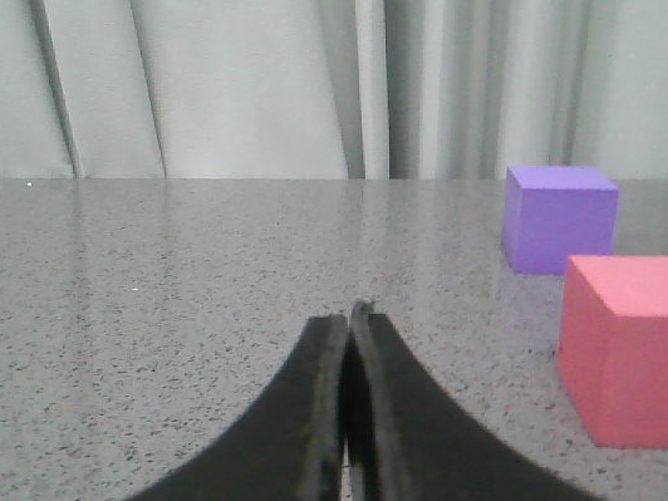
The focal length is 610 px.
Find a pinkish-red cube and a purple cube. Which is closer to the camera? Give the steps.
Pinkish-red cube: pixel (653, 329), depth ≈ 23.8 cm
Purple cube: pixel (559, 206), depth ≈ 40.2 cm
Comparison: 23.8 < 40.2
Answer: pinkish-red cube
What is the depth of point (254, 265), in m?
0.437
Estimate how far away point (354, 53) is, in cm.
64.9
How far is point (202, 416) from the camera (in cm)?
27.5
